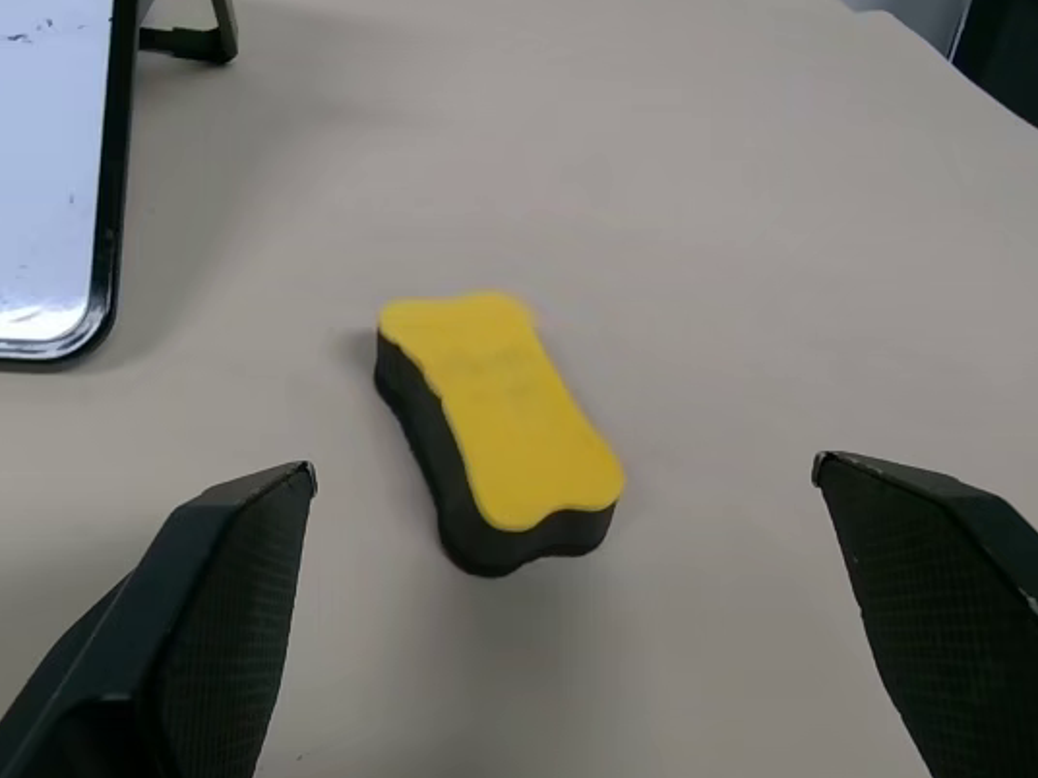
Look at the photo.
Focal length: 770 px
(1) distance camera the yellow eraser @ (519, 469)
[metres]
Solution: 0.150 metres
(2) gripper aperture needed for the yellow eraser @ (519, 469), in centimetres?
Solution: 3.5 centimetres
